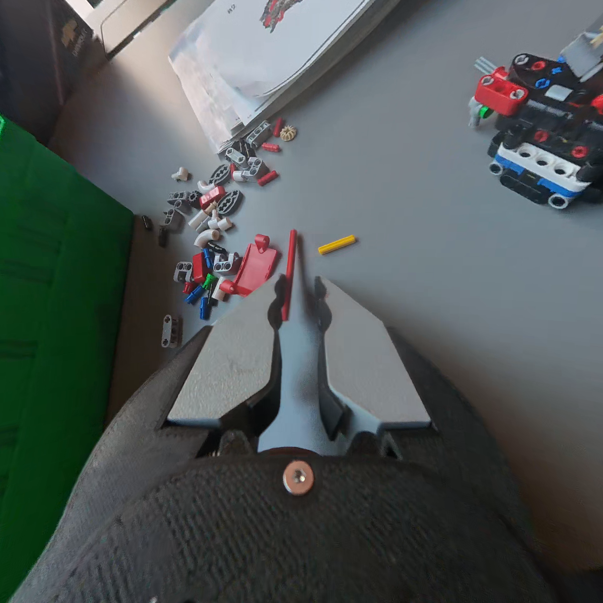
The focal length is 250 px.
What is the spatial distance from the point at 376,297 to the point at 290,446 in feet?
0.314

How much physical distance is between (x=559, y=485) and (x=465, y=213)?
0.127 meters

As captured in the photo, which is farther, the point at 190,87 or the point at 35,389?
the point at 190,87

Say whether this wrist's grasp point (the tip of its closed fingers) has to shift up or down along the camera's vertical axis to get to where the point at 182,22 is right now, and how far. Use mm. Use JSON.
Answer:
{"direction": "up", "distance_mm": 312}

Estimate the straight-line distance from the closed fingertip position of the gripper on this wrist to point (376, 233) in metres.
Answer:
0.052

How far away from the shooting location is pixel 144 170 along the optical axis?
252 mm

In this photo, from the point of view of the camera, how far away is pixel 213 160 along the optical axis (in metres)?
0.220

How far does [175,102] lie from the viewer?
0.857ft

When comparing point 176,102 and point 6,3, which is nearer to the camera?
point 176,102

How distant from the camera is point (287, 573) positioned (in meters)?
0.039

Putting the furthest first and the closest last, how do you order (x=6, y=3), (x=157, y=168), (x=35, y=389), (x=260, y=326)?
(x=6, y=3), (x=157, y=168), (x=35, y=389), (x=260, y=326)

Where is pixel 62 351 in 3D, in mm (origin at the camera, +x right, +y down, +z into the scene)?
(-157, 33, 167)

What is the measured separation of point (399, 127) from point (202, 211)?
0.495 feet

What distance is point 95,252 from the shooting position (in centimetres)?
19.7

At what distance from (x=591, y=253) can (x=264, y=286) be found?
0.490ft

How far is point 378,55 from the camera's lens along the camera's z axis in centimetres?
18.4

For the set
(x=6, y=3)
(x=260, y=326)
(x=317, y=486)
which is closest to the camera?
(x=317, y=486)

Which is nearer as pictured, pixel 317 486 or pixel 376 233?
pixel 317 486

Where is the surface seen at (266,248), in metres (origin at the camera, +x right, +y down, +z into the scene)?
(-0.024, -0.036, 0.173)

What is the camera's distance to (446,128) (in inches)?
6.01

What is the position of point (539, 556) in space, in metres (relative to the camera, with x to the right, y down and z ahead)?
(0.041, 0.044, 0.044)

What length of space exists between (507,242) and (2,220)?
0.907 feet

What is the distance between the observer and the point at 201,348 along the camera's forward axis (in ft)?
0.278

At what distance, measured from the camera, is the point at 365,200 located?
0.160 meters

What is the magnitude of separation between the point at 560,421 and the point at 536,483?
2.7 cm

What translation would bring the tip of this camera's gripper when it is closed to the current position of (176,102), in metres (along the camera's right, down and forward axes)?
(-0.128, -0.189, 0.108)

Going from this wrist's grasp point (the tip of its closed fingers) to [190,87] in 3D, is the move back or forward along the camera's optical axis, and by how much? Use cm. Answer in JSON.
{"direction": "forward", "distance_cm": 10.4}
